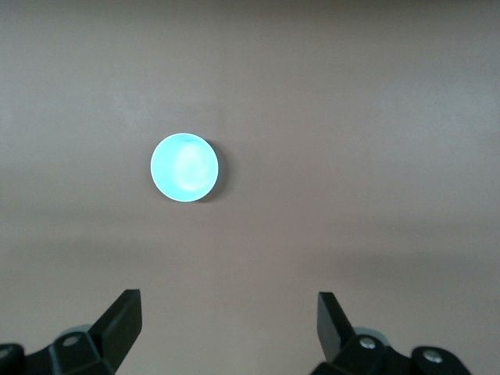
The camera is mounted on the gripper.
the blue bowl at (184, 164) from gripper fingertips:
431 mm
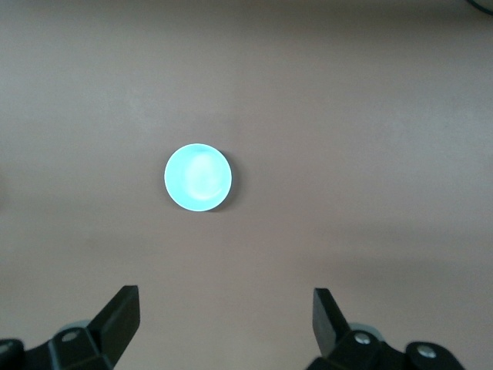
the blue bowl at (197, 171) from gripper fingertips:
419 mm
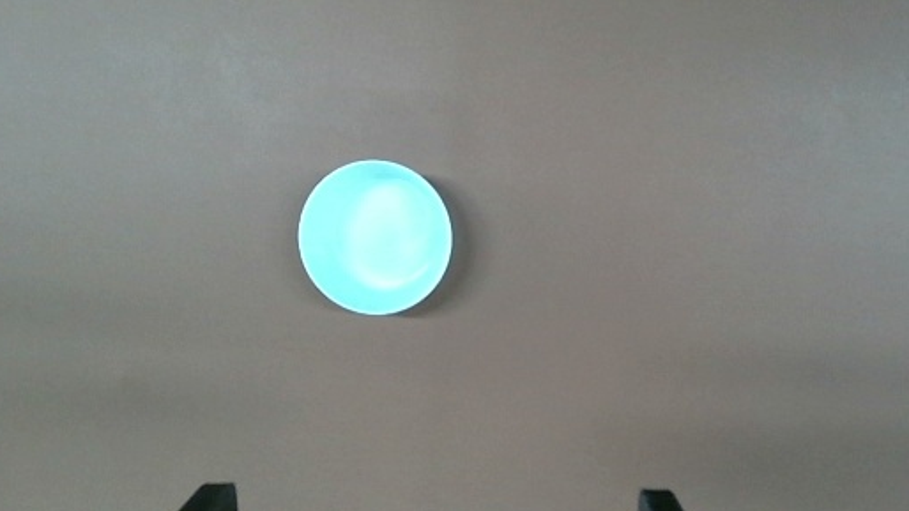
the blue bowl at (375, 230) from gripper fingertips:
420 mm
